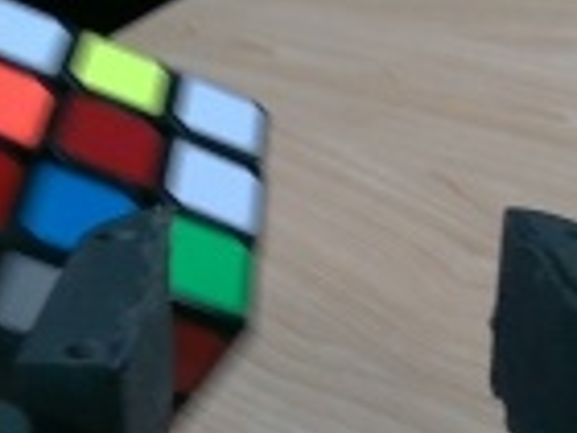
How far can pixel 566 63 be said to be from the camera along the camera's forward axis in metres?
0.42

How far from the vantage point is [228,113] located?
0.15m

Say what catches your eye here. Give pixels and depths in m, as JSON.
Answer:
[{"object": "cube", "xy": [63, 187], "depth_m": 0.128}]

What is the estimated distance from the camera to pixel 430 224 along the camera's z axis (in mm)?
344

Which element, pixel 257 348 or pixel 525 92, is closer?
pixel 257 348

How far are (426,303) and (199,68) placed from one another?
0.807 feet

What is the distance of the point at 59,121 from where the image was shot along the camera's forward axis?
0.13m

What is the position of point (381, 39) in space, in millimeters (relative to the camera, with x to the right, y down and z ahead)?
(49, -94, 481)

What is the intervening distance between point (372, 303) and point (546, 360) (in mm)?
230

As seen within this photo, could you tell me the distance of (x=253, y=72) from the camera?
0.49 meters

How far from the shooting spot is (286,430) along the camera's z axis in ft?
0.91

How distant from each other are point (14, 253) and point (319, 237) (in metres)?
0.24

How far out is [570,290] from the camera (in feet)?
0.27

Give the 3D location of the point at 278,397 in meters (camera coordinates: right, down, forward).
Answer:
(-0.003, 0.059, 0.290)

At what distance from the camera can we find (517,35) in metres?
0.45

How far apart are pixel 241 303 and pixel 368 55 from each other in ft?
1.18

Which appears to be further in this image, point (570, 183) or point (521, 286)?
point (570, 183)

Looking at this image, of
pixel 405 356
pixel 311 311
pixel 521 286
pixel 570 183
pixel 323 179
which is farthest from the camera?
pixel 323 179
